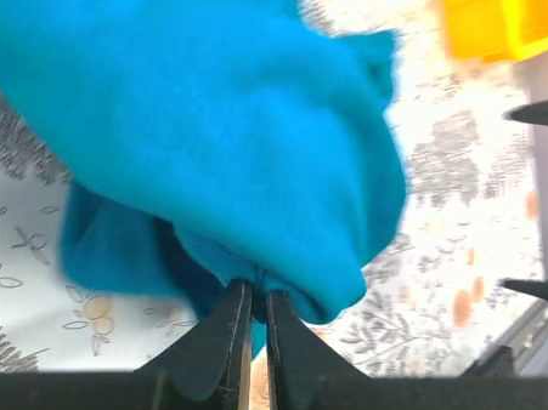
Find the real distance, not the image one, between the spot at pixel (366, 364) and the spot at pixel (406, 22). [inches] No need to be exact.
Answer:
Roughly 11 inches in a straight line.
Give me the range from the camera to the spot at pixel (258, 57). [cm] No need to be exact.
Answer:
I'd estimate 17 centimetres.
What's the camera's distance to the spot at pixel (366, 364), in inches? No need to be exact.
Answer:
The depth is 14 inches.
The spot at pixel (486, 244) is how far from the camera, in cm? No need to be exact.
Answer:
About 52 centimetres from the camera.
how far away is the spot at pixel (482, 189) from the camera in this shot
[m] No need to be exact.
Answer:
That's 0.51 metres.
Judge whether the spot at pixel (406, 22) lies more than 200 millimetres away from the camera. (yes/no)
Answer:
Yes
